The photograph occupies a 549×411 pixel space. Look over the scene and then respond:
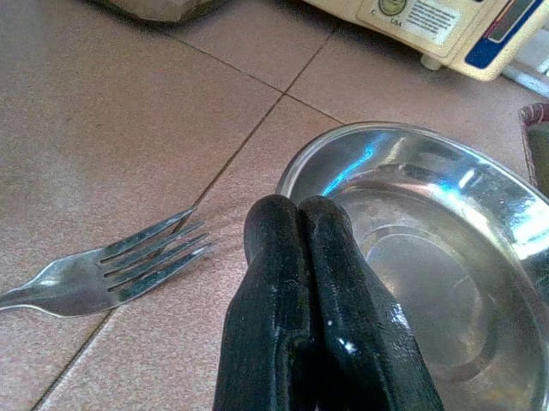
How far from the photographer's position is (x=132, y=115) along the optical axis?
173 millimetres

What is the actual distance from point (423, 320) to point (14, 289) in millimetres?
168

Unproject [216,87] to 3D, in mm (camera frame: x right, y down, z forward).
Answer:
(-36, -71, 203)

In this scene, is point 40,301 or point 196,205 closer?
point 40,301

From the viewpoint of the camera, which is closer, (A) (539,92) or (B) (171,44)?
(B) (171,44)

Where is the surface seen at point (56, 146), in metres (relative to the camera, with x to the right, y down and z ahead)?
(-0.097, -0.027, 0.150)

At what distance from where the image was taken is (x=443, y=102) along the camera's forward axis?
27.2 centimetres

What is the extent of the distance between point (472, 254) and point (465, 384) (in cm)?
7.3

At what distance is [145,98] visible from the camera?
18.1 cm

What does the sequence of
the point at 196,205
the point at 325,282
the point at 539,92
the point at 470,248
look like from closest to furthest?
1. the point at 325,282
2. the point at 196,205
3. the point at 470,248
4. the point at 539,92

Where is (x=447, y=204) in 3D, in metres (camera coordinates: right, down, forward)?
(0.101, -0.002, 0.204)

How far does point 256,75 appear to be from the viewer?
0.728 ft

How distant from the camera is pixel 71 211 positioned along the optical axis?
136 mm

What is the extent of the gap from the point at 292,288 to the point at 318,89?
0.197 m

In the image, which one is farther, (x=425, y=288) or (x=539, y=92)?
(x=539, y=92)

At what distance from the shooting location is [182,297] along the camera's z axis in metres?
0.129

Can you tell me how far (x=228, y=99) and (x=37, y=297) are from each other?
13.7cm

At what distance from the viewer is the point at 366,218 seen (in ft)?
0.609

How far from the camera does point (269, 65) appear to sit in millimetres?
232

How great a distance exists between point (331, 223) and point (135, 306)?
8.1 centimetres

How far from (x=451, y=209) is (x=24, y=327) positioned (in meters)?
0.211

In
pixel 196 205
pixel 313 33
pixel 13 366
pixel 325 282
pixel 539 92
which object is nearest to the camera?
pixel 325 282

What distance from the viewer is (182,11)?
0.209 metres
